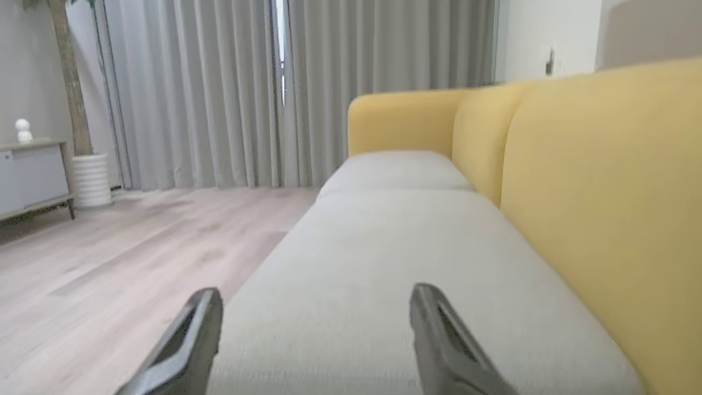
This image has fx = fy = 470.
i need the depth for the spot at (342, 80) The depth is 12 feet.
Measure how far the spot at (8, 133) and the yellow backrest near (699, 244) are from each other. I get 11 feet.
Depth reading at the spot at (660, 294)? 2 feet.
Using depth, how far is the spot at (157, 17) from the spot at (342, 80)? Somewhere around 5 feet.
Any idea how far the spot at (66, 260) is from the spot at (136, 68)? Somewhere around 7 feet.
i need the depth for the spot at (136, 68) The camera is 12 feet from the spot at (136, 68).
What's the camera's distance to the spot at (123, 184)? 13 feet, roughly.
